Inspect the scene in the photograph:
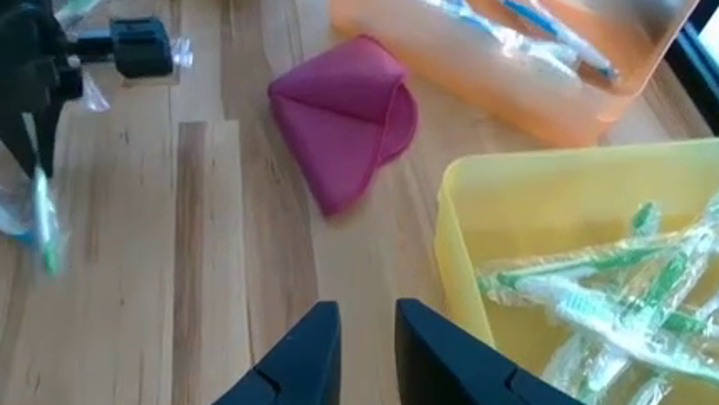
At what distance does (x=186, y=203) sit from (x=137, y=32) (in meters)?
0.11

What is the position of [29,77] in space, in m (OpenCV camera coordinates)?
(-0.173, -0.065, 0.272)

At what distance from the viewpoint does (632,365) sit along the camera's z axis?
30.5 cm

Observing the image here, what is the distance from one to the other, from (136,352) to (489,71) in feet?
1.02

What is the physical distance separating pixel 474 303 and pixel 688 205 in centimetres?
19.7

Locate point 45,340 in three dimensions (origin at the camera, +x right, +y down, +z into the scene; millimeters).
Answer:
(-181, 79, 295)

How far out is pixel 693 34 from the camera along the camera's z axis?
1.571 ft

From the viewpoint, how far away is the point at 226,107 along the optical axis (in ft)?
1.33

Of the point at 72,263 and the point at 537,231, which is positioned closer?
the point at 72,263

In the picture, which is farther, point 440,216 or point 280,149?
point 280,149

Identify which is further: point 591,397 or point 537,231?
point 537,231

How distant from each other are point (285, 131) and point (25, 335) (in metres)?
0.21

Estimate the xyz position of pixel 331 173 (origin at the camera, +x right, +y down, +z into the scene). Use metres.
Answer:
(-0.019, -0.019, 0.366)

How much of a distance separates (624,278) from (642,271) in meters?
0.01

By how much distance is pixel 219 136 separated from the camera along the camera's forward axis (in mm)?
390

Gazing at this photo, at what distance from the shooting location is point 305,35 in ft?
1.51

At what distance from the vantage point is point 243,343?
0.31 m

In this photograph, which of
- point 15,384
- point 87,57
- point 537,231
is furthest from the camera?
point 537,231

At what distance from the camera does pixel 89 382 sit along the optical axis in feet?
0.93

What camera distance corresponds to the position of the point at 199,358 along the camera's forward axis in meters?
0.30

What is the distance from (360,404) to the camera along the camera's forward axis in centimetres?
29.4

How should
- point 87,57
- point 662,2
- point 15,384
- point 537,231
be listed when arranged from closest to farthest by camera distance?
point 15,384 → point 87,57 → point 537,231 → point 662,2

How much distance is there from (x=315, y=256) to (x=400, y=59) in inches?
7.55
